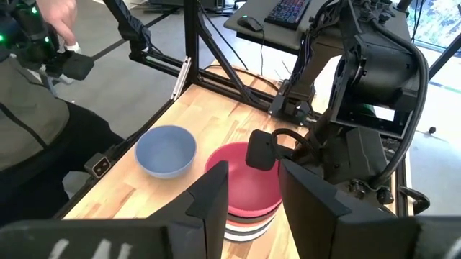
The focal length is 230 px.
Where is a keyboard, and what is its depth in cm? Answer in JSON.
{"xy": [287, 13], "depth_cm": 113.3}
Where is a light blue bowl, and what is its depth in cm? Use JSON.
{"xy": [166, 150], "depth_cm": 64.2}
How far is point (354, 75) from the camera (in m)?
0.231
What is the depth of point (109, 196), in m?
0.564
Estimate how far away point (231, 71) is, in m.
0.764
